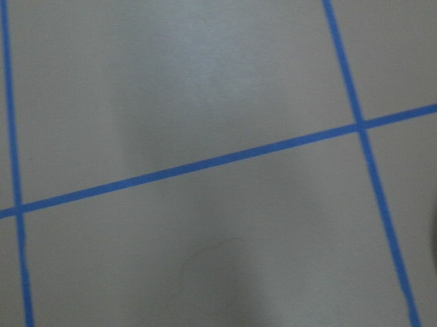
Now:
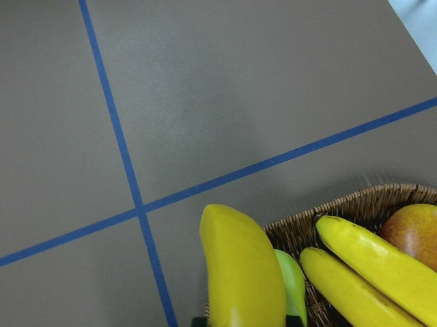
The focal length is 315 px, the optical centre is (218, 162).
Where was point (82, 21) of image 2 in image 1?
out of view
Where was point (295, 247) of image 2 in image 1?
out of view
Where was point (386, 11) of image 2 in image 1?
out of view
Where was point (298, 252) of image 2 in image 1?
out of view
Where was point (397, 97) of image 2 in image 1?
out of view
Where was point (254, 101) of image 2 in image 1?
out of view
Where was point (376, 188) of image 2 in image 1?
out of view
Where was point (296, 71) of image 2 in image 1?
out of view
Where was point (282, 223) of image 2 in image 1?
out of view
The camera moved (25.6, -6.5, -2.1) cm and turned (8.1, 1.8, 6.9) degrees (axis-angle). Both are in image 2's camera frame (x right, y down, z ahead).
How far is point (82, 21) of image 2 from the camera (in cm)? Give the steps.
Same point in image 1: out of view, so can't triangulate
Estimated depth ~ 46.5 cm
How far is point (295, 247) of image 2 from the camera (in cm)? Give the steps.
Same point in image 1: out of view, so can't triangulate
Estimated depth ~ 34.3 cm
